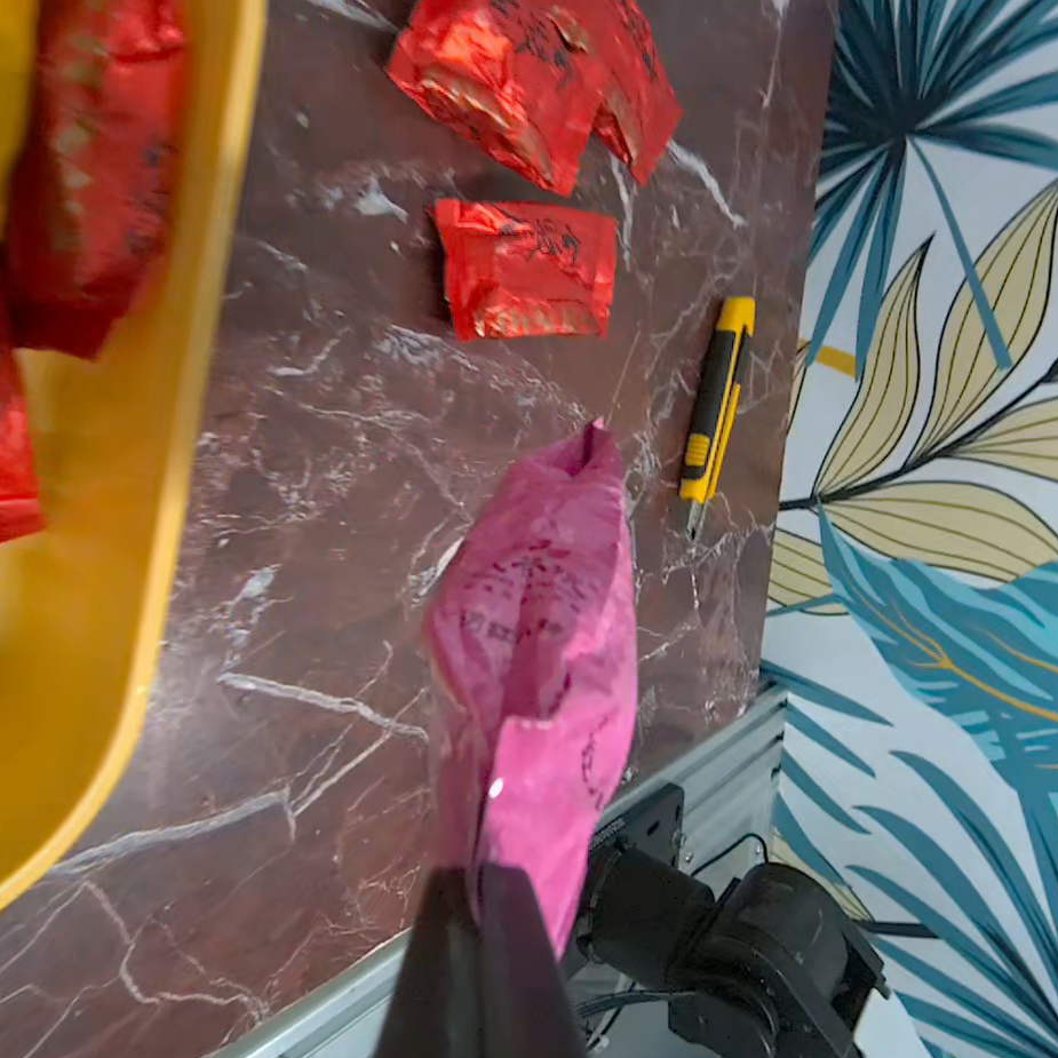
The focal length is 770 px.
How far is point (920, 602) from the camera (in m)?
0.640
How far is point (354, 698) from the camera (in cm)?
32.1
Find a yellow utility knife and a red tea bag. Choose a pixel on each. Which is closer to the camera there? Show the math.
Yellow utility knife: pixel (731, 334), depth ≈ 50.9 cm
Red tea bag: pixel (525, 253), depth ≈ 32.8 cm
Depths: 32.8 < 50.9
Closer to the camera: red tea bag
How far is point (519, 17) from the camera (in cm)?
29.4
